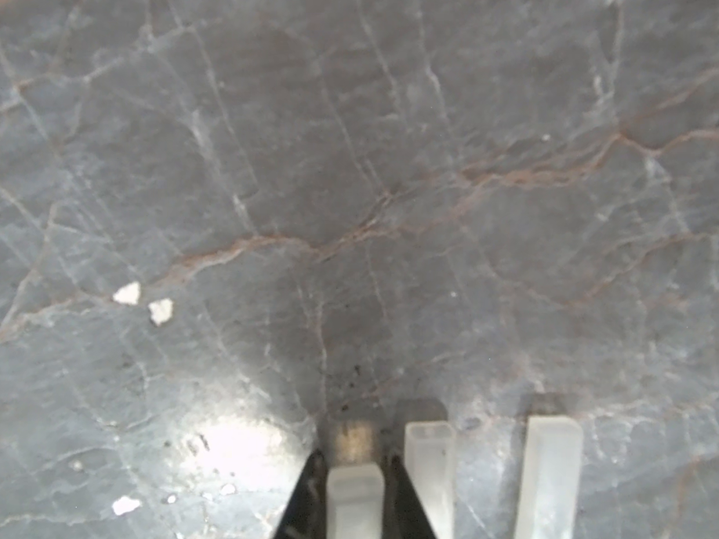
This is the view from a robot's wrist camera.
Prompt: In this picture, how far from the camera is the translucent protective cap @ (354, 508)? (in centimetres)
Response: Roughly 8.3 centimetres from the viewpoint.

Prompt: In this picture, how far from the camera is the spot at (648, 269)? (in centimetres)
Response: Roughly 8.5 centimetres from the viewpoint.

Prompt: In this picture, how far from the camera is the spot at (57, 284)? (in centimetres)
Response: Roughly 8.3 centimetres from the viewpoint.

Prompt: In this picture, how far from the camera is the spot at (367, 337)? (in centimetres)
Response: Roughly 8.8 centimetres from the viewpoint.

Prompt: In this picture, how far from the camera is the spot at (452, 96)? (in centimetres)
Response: Roughly 7.3 centimetres from the viewpoint.

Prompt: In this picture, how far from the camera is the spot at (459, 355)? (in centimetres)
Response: Roughly 9.0 centimetres from the viewpoint.

